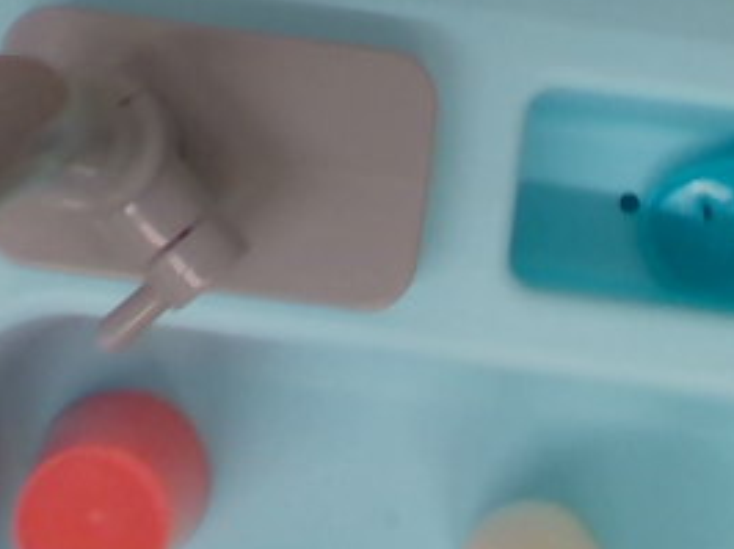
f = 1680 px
Relative to the camera, the red cup at 108,500 sits at a depth of 338 millimetres.
From where the picture was taken, the spot at 613,365 is about 335 millimetres away.
Depth comparison of the spot at 456,59 and the spot at 326,423: the farther is the spot at 326,423.
The camera sees the spot at 699,282 at a depth of 373 millimetres.
The red cup at 108,500 and the spot at 613,365 sit about 103 millimetres from each other.
Going straight from the spot at 326,423 to the spot at 169,428 covers 40 millimetres.
The estimated depth of the spot at 53,426 from the camera is 379 millimetres.
